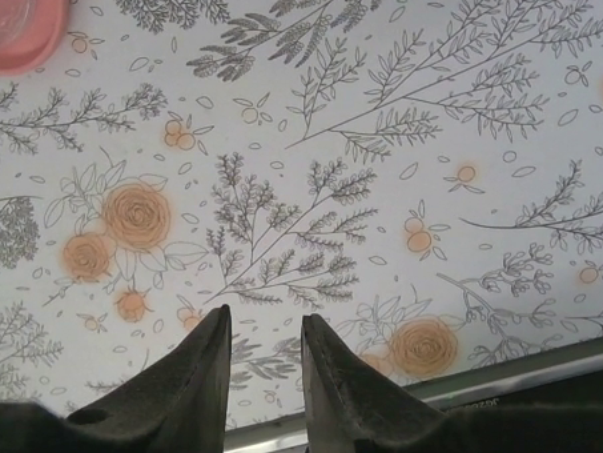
<question>Give me the depth of the spot at (x=25, y=303). [m]</question>
<answer>0.31</answer>
<question>Give me the depth of the spot at (x=534, y=392). [m]</question>
<answer>0.31</answer>
<question>Give me the depth of the spot at (x=341, y=285). [m]</question>
<answer>0.30</answer>
<question>Give me the depth of the spot at (x=329, y=263). [m]</question>
<answer>0.29</answer>
<question>Give me the depth of the spot at (x=274, y=445). [m]</question>
<answer>0.33</answer>
<question>Give me the depth of the spot at (x=147, y=187). [m]</question>
<answer>0.29</answer>
<question>please estimate depth for the spot at (x=43, y=36)
[m]</question>
<answer>0.26</answer>
